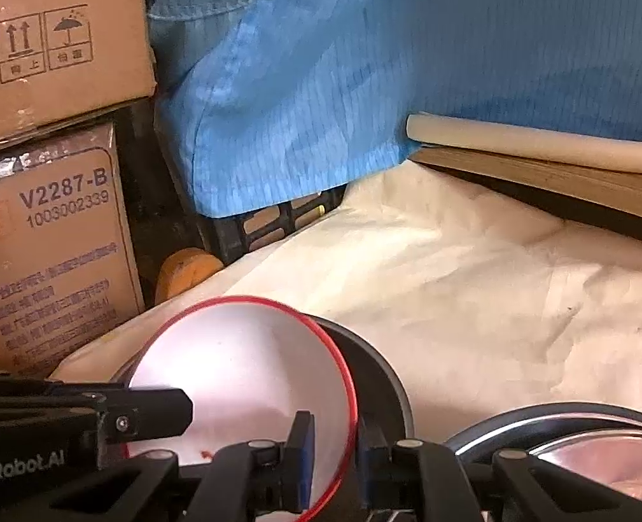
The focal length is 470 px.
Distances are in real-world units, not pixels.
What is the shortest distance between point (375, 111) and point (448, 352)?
175 mm

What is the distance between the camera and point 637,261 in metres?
0.272

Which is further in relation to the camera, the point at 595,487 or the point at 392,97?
the point at 392,97

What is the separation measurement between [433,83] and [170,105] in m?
0.182

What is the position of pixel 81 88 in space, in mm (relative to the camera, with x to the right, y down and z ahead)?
(-109, -81, 186)

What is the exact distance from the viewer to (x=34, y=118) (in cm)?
17.4

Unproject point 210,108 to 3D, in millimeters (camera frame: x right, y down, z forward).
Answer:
(-61, -84, 246)

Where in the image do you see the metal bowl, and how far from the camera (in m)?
(380, 370), 0.160 m

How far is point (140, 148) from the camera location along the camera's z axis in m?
0.270

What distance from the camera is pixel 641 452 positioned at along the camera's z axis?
132mm

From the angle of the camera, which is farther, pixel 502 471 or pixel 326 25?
pixel 326 25

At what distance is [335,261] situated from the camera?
0.309 metres

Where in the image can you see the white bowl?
(244,370)

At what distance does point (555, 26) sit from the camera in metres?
0.264

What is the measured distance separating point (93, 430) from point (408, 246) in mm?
270

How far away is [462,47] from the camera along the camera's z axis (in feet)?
0.972

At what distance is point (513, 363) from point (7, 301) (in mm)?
274

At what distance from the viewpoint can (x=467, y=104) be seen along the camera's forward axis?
1.047ft
